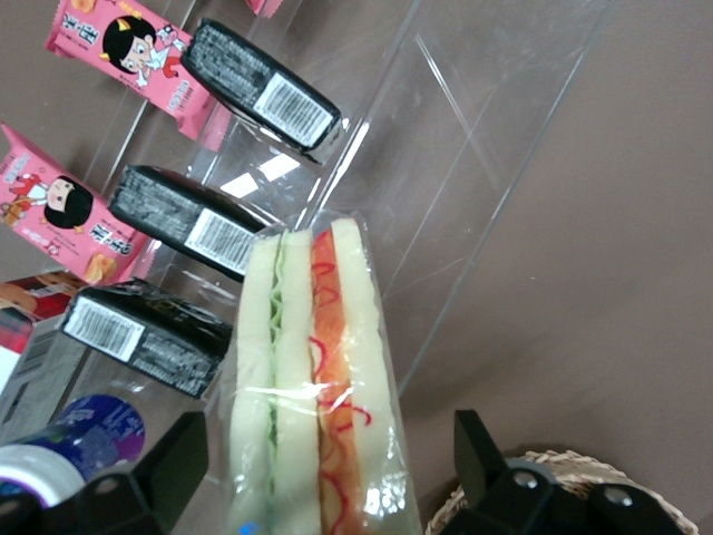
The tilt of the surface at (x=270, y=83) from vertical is 90 degrees.
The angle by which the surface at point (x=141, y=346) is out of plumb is 87 degrees.
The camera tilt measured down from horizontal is 85 degrees.
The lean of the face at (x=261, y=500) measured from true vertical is 46 degrees.
